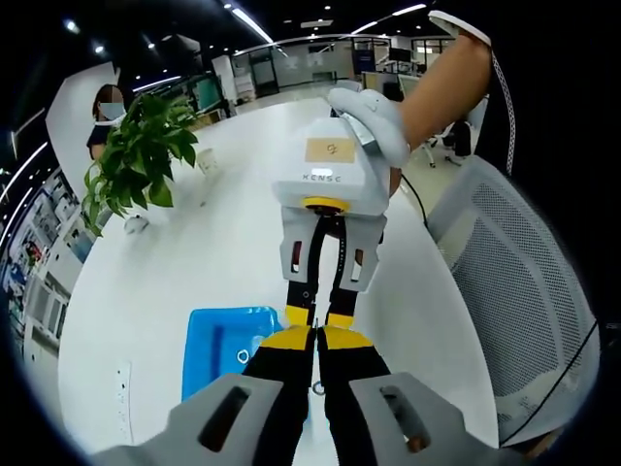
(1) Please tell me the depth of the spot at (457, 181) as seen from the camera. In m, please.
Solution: About 0.265 m
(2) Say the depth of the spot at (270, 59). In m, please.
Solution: About 4.042 m
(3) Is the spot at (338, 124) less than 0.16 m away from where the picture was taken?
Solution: Yes
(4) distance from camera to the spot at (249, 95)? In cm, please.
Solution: About 474.0 cm
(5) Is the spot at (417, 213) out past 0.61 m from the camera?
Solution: No
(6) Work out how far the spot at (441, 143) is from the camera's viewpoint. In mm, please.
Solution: About 2045 mm
